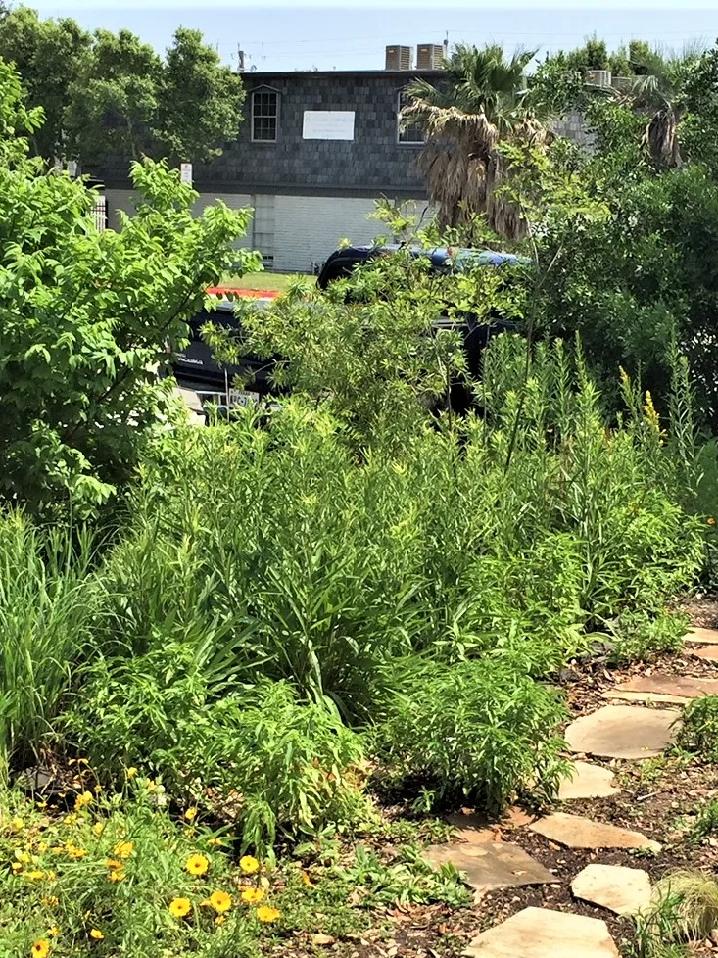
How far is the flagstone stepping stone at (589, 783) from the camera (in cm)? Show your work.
Endpoints: (558, 792), (620, 789)
Actual size ≈ 22.5 cm
Size in the image = sqrt((620 - 558)^2 + (792 - 789)^2) = 62 px
Focal length ≈ 1350 px
Distance from the camera = focal length * actual size / size in the image = 1350 * 22.5 / 62 = 489.9 cm
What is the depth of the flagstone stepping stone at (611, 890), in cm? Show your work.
Endpoints: (570, 882), (652, 897)
Actual size ≈ 25.0 cm
Size in the image = sqrt((652 - 570)^2 + (897 - 882)^2) = 83 px
Distance from the camera = focal length * actual size / size in the image = 1350 * 25.0 / 83 = 406.6 cm
